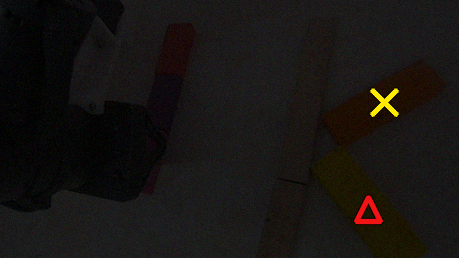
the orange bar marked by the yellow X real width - 0.03 meters.
